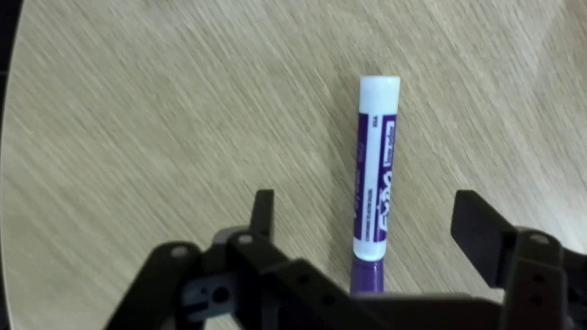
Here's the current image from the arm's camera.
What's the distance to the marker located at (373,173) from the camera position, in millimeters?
182 mm

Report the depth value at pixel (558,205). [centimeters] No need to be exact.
21 cm

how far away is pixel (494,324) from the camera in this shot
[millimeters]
87 mm

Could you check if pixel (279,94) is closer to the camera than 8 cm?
no

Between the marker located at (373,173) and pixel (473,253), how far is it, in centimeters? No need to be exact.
6 cm

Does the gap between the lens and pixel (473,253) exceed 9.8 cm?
yes

